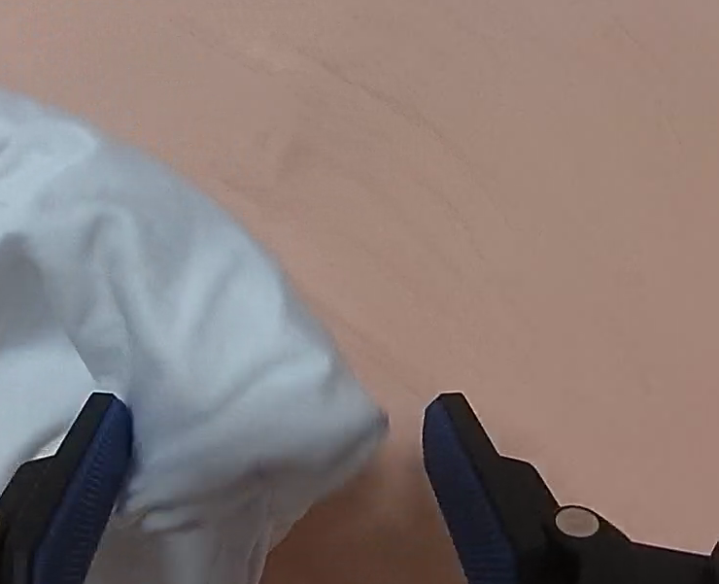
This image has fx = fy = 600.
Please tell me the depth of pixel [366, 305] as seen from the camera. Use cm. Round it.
20

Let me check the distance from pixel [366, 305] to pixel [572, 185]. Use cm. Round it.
10

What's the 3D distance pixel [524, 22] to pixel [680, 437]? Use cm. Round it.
18

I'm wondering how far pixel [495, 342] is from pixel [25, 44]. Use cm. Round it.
21

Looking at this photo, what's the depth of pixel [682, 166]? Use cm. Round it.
23

